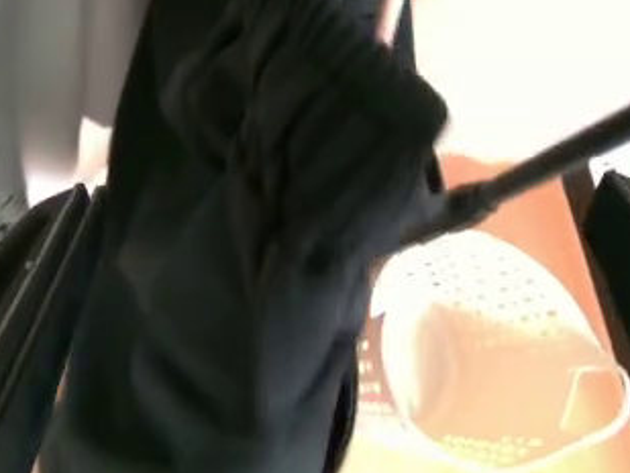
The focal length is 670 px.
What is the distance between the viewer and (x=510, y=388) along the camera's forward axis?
1233 millimetres

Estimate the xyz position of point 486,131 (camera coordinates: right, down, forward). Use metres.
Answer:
(0.288, -0.180, 1.128)

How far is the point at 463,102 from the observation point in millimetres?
1002

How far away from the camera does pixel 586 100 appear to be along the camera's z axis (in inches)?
42.39

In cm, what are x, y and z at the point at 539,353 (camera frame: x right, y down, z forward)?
(40.2, 21.0, 120.6)

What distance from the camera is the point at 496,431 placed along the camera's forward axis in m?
1.194

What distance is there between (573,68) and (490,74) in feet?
0.430

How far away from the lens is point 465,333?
1332 mm

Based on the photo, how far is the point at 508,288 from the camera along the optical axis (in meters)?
1.206

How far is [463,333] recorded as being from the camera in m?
1.337

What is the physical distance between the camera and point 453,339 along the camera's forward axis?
1357mm

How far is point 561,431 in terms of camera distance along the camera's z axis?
43.50 inches

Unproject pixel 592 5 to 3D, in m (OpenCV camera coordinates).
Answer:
(0.337, -0.283, 0.811)
